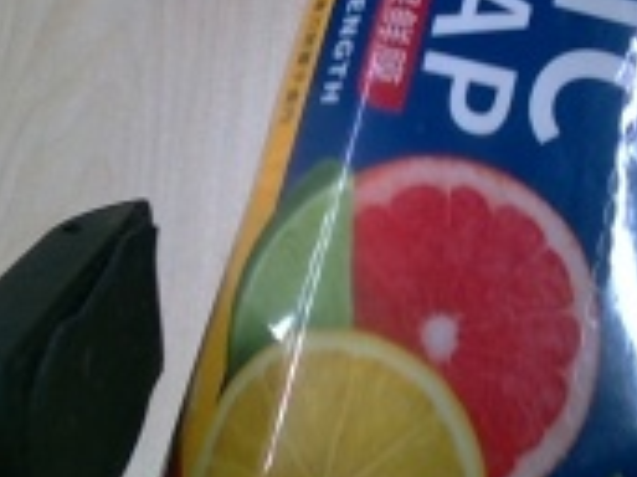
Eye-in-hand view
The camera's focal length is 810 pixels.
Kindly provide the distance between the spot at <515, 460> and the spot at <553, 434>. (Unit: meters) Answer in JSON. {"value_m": 0.004}
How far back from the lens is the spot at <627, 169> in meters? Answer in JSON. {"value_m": 0.080}
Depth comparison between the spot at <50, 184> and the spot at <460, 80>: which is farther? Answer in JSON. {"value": "spot at <50, 184>"}
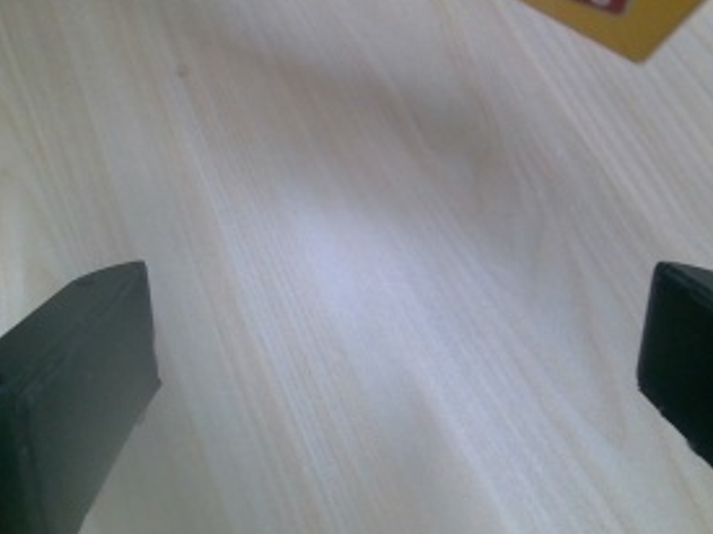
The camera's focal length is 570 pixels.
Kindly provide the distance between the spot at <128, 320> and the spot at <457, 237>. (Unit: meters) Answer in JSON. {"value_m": 0.149}
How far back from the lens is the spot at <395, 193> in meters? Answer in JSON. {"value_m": 0.221}
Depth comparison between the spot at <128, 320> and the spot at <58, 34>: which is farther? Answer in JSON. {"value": "spot at <58, 34>"}
